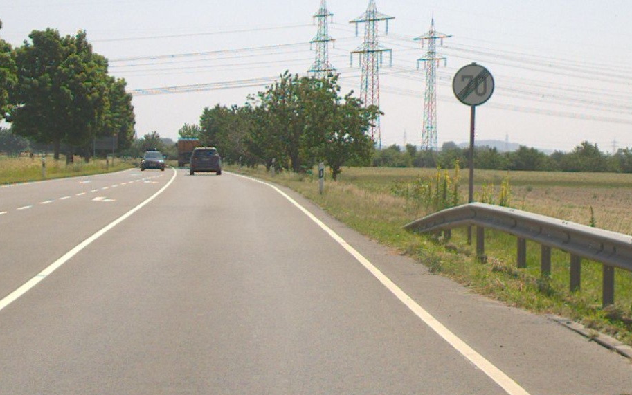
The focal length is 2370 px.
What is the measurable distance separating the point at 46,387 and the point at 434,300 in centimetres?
879

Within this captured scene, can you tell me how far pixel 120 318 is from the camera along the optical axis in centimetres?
2039

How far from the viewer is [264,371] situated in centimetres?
1562

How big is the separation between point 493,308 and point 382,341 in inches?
159

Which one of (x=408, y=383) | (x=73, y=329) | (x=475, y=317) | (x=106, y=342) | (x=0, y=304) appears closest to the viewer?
(x=408, y=383)

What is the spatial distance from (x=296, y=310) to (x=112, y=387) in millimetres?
7050

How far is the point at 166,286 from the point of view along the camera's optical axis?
2484 cm

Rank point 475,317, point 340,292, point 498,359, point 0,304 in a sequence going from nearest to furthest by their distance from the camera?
point 498,359 < point 475,317 < point 0,304 < point 340,292

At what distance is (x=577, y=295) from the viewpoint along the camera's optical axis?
75.0 feet

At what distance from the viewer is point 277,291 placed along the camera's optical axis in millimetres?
24354

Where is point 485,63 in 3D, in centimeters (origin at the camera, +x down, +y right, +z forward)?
(-190, 242, 3388)

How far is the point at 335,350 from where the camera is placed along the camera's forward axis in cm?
1735

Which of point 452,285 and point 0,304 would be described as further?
point 452,285

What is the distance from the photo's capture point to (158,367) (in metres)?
15.9

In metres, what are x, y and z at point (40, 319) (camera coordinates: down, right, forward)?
(1.03, -2.35, 20.24)

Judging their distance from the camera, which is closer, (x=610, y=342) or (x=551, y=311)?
(x=610, y=342)

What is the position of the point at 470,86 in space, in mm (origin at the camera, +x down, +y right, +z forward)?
(-1555, 2183, 33580)

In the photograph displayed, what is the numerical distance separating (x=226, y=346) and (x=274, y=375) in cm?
241

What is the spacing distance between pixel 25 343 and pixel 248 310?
158 inches

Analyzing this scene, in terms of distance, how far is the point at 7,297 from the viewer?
2316 centimetres

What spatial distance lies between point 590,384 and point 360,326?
4.99 metres

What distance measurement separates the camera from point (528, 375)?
15.5 m
